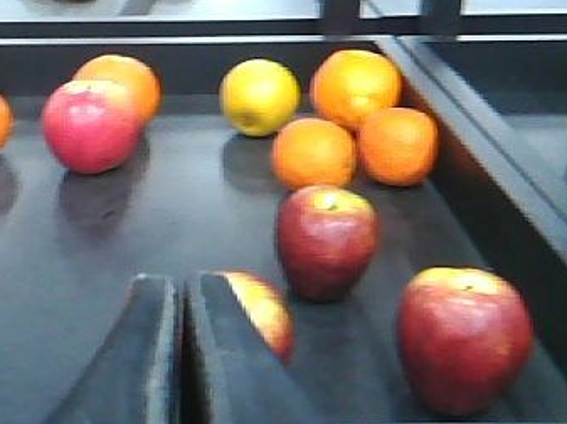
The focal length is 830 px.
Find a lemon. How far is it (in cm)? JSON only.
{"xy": [258, 90], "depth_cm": 84.1}
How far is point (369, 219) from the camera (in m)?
0.589
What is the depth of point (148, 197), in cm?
74.7
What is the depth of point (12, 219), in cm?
70.2
